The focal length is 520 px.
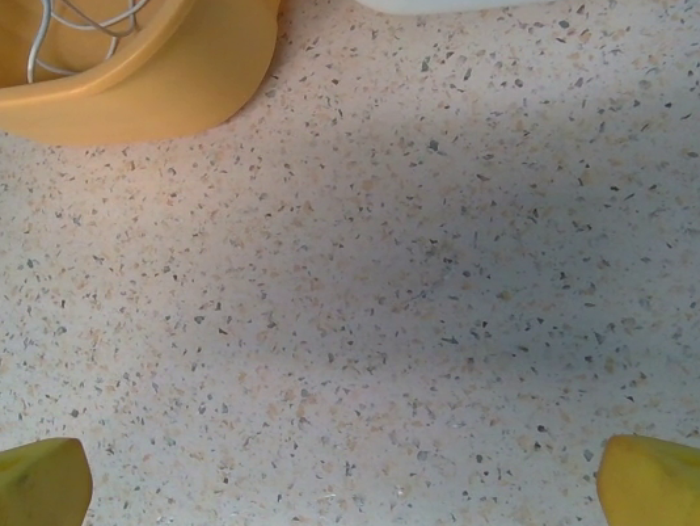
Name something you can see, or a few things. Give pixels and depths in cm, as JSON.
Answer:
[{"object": "speckled tabletop", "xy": [372, 282], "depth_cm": 18.1}]

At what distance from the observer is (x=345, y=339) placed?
181mm

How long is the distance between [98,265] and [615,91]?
0.688 ft

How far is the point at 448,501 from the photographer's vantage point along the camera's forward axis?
0.527 feet

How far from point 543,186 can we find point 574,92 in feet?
0.110

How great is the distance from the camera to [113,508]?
197 mm

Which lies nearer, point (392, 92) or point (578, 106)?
point (578, 106)

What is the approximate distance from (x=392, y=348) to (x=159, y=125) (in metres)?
0.118

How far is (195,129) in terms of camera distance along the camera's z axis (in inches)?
7.84

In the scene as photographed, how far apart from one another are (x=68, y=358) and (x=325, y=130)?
146 mm

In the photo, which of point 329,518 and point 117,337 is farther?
point 117,337

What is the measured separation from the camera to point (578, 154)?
0.168m

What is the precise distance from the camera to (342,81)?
199mm

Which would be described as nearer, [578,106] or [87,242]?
[578,106]

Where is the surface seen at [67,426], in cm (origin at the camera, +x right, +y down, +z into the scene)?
(-11.9, 6.9, 21.0)

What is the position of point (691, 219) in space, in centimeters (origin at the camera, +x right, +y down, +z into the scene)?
(10.2, -1.3, 15.5)

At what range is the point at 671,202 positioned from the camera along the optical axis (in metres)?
0.157

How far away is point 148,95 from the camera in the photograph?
0.538 ft
